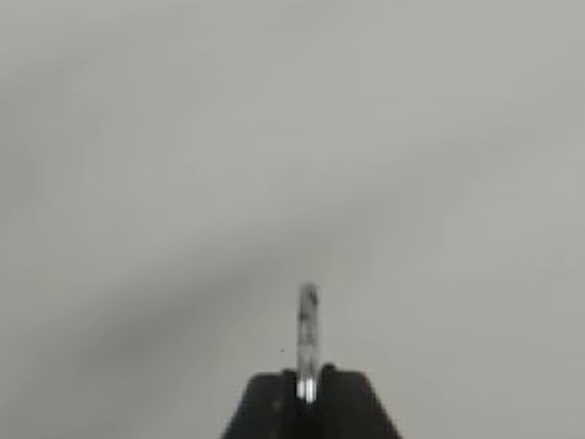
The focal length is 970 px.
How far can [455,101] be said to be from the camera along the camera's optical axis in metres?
0.414

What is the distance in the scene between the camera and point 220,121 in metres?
0.448

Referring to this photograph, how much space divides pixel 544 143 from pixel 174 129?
0.555 ft

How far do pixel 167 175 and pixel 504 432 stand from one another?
196 mm

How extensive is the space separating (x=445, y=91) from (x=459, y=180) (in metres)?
0.052

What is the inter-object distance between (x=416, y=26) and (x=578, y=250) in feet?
0.489

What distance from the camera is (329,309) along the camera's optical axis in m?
0.366

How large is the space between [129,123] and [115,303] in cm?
10.4

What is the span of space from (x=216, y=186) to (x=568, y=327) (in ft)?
0.542

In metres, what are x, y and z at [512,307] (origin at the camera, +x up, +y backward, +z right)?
(-0.031, -0.343, 0.079)

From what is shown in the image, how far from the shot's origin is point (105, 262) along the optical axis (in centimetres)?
41.2

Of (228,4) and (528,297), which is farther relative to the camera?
(228,4)

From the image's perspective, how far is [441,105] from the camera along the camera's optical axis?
41.6 centimetres

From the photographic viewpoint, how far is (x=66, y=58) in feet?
1.668

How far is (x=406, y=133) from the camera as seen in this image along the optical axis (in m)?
0.411

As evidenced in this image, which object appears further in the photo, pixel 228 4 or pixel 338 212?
pixel 228 4

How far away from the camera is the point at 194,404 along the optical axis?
35.6 cm

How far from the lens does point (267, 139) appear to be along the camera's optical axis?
43.2 cm

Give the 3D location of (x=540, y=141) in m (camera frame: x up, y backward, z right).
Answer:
(0.031, -0.388, 0.100)

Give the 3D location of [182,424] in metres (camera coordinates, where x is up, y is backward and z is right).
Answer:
(-0.074, -0.352, -0.040)
